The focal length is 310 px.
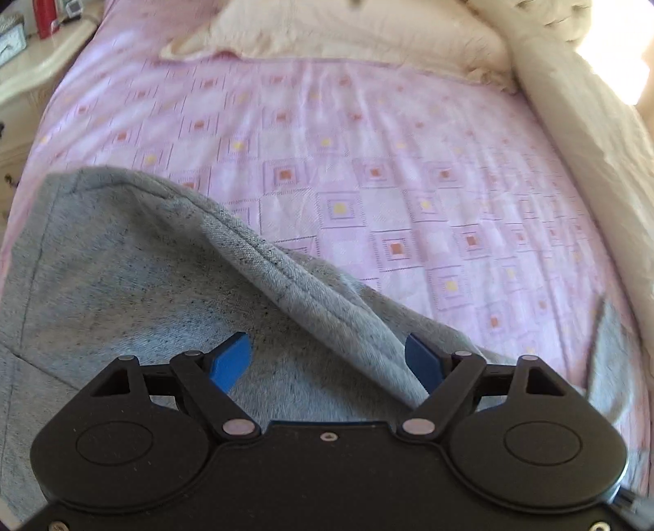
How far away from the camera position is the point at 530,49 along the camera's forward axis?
1.321 ft

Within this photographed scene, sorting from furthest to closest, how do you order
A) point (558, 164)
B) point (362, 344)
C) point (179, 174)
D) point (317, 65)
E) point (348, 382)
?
point (558, 164)
point (317, 65)
point (179, 174)
point (348, 382)
point (362, 344)

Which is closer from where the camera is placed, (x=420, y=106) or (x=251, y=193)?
(x=251, y=193)

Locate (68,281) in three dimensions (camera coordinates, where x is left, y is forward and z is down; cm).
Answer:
(18.5, 15.7, 1.1)

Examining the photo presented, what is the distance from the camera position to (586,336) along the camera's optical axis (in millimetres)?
261

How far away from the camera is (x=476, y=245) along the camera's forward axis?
0.27 metres

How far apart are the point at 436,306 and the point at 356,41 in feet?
1.35

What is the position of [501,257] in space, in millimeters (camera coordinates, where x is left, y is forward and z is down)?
(-171, 269, -9)

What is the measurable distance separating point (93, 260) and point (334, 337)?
0.17 metres

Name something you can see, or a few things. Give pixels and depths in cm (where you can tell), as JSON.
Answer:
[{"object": "cream pillow", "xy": [347, 37], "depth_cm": 37.0}, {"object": "nightstand", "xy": [37, 61]}, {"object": "raised seam ridge", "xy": [286, 277]}, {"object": "red bottle", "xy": [44, 16]}, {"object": "pants", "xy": [122, 266], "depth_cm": 16.9}]

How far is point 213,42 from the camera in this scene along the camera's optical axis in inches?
12.14

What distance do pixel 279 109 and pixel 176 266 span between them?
0.21 metres

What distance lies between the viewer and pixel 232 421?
60mm

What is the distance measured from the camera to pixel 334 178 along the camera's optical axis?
26.0 centimetres

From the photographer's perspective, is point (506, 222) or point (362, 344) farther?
point (506, 222)

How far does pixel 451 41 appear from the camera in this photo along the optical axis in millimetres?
410

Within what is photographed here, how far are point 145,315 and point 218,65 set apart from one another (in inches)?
13.05

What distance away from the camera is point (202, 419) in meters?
0.06
